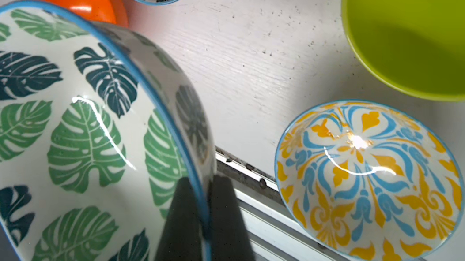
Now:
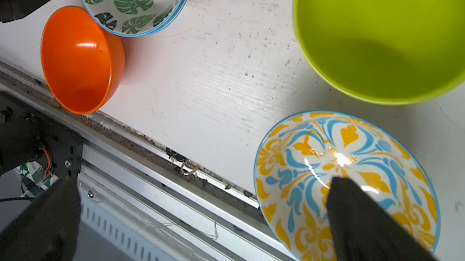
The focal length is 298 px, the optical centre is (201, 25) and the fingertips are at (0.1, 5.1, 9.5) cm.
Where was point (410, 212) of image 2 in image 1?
[427, 197]
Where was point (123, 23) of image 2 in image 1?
out of view
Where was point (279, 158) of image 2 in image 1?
[298, 141]
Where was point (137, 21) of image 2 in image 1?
out of view
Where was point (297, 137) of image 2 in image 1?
[316, 120]
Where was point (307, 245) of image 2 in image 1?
[321, 223]
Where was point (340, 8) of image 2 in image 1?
out of view
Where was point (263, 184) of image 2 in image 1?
[283, 167]
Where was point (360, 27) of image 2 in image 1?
[402, 15]
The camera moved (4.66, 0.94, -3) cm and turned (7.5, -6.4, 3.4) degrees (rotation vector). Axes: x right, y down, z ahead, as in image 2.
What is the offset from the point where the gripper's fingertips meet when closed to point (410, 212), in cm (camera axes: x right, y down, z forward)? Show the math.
Same point in image 1: (427, 197)
Lens distortion: small
With the camera's turn undone = (427, 197) rotated by (-7.5, 6.4, -3.4) degrees = (524, 258)
Parallax in x = 524 - 410 = 114 px
Pixels from centre = 524 - 201 = 323 px
Depth = (focal length · move right - pixels from centre · move ahead) / parallax = (298 · 4.66 - 323 · (-3)) / 114 = (1388.68 - (-969)) / 114 = 2357.68 / 114 = 20.7 cm
Right of the camera ≈ 14.5 cm
Down from the camera ≈ 12.2 cm
Offset = (right, down, depth) - fingertips = (14.5, 12.2, 20.7) - (0.1, 5.1, 9.5) = (14.4, 7.1, 11.2) cm
Between the fingers? no
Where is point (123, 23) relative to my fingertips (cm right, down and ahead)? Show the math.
Same point in image 1: out of view, so can't triangulate
Depth by eye ≈ 27.7 cm
Right of the camera = (x - centre x) · depth / focal length = (123 - 201) · 27.7 / 298 = -7.3 cm
Down from the camera = (y - centre y) · depth / focal length = (23 - 25) · 27.7 / 298 = -0.2 cm
Offset = (right, down, depth) - fingertips = (-7.3, -0.2, 27.7) - (0.1, 5.1, 9.5) = (-7.4, -5.3, 18.2) cm
Between the fingers? no
